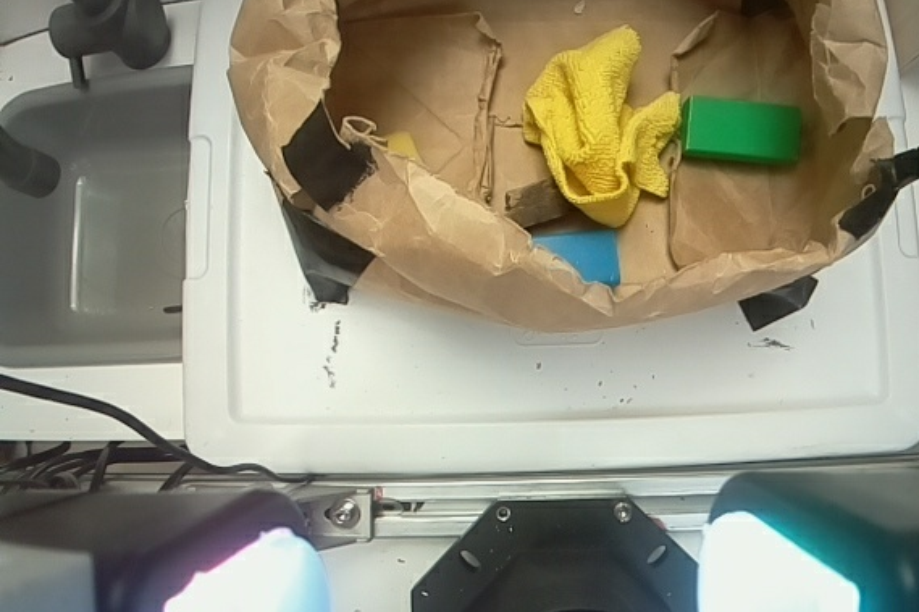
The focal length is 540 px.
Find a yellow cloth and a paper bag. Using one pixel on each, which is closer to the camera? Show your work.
Yellow cloth: pixel (601, 117), depth ≈ 24.8 cm
Paper bag: pixel (435, 233), depth ≈ 17.2 cm
Comparison: 17.2 < 24.8
Closer: paper bag
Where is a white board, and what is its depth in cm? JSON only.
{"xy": [567, 386], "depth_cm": 28.6}
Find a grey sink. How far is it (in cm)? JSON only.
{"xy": [89, 213], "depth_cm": 36.9}
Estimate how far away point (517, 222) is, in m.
0.28
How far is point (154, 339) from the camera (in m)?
0.36
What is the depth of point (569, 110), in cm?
26.5
